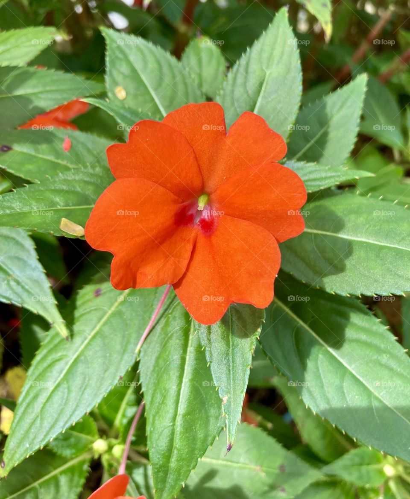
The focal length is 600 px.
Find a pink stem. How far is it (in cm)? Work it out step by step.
Location: (130, 439)
Endpoints: (119, 474), (142, 400)
Span in the image = sqrt((142 - 119)**2 + (474 - 400)**2) = 77 px
Actual span ~ 2.5 cm
Distance from the camera = focal length * actual span / span in the image = 600 * 2.5 / 77 = 19.5 cm
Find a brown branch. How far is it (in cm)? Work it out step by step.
Location: (364, 46)
Endpoints: (338, 81), (390, 11)
Span in the image = sqrt((390 - 338)**2 + (81 - 11)**2) = 87 px
Actual span ~ 4.4 cm
Distance from the camera = focal length * actual span / span in the image = 600 * 4.4 / 87 = 30.3 cm
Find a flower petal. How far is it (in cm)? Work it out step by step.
Location: (223, 145)
Endpoints: (162, 121), (282, 157)
Span in the image = sqrt((282 - 162)**2 + (157 - 121)**2) = 125 px
Actual span ~ 3.2 cm
Distance from the camera = focal length * actual span / span in the image = 600 * 3.2 / 125 = 15.4 cm
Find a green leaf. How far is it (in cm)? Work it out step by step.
Location: (231, 358)
Endpoints: (228, 449), (235, 306)
Span in the image = sqrt((235 - 228)**2 + (449 - 306)**2) = 143 px
Actual span ~ 3.9 cm
Distance from the camera = focal length * actual span / span in the image = 600 * 3.9 / 143 = 16.4 cm
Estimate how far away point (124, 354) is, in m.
0.188
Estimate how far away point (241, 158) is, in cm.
15.5
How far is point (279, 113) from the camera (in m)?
0.197
